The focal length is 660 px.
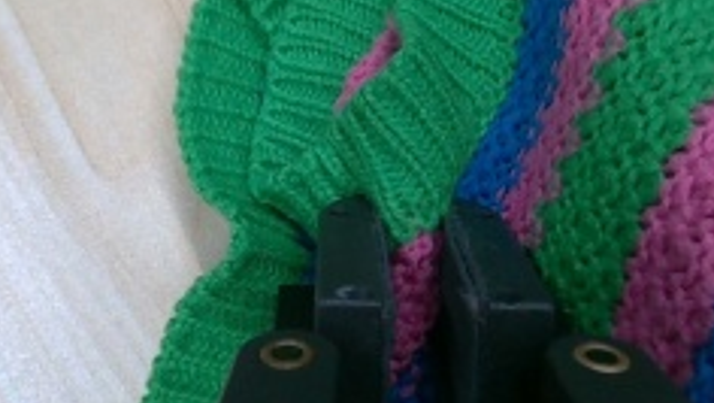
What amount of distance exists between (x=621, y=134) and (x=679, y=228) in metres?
0.013

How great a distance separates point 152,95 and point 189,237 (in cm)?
2.9

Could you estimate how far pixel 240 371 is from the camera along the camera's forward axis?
0.064m

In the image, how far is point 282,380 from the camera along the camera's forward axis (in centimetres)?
6.3

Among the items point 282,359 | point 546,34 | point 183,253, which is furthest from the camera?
point 183,253

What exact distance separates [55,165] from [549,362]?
9.2cm

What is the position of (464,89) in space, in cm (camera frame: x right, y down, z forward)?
(1.5, -1.6, 9.6)

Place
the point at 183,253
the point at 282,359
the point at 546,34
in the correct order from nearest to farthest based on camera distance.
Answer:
1. the point at 282,359
2. the point at 546,34
3. the point at 183,253

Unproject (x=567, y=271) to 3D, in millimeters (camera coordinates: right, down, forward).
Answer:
(27, 9, 85)

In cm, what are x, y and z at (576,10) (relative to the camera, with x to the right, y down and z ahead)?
(2.9, -2.5, 8.7)

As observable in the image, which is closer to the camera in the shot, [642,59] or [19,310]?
[642,59]

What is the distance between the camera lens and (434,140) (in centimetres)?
9.4

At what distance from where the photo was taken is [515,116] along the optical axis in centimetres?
9.3

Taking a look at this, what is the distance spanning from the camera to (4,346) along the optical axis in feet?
0.357

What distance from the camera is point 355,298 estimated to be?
73 millimetres

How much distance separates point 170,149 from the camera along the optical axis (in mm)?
116

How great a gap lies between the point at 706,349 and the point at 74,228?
0.098 meters

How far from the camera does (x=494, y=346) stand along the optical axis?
7.1cm

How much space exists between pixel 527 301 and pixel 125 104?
84mm

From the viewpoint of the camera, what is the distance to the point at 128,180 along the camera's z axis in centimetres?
11.7

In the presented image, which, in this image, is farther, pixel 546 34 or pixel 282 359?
pixel 546 34

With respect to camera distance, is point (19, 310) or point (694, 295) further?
point (19, 310)
